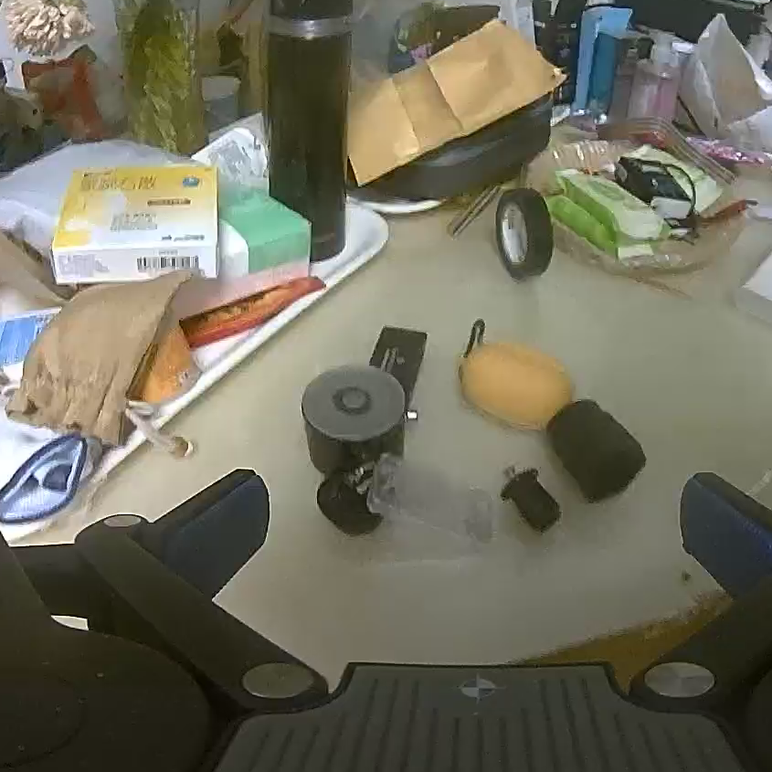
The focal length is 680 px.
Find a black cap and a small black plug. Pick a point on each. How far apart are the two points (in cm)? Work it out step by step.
Black cap: at (594, 449), depth ≈ 36.4 cm
Small black plug: at (530, 497), depth ≈ 35.7 cm
Difference across the image ≈ 4.3 cm
Depth difference = 36.4 − 35.7 = 0.7 cm
Total distance = √(difference across the image² + depth difference²) = √(4.3² + 0.7²) = 4.4 cm
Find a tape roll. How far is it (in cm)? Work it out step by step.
Location: (523, 233)
Opposite edges: (524, 187), (524, 280)
Apparent span = 280 − 187 = 93 px
True span ≈ 7.4 cm
Depth = focal length × true span ÷ apparent span = 680 × 7.4 ÷ 93 = 54.1 cm
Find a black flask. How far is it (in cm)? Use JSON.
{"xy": [308, 107], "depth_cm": 47.5}
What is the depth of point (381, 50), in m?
0.76
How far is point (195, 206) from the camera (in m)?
0.42
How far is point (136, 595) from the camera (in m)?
0.07
